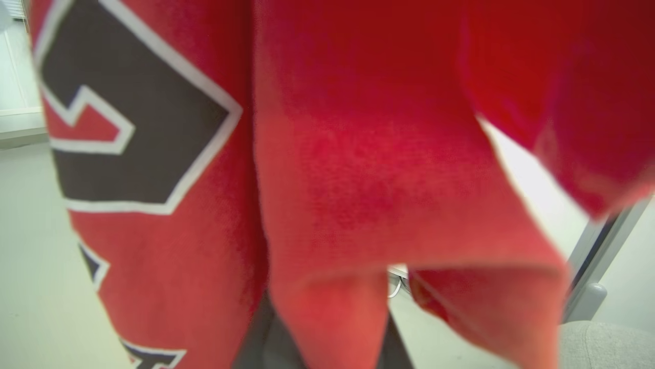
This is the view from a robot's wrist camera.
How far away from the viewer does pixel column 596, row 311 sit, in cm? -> 52.7
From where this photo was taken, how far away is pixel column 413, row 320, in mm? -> 693
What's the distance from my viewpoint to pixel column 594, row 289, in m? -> 0.515
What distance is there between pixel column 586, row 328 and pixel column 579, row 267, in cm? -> 30.2
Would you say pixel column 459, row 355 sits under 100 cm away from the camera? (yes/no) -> yes
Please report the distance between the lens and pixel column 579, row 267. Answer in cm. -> 52.9
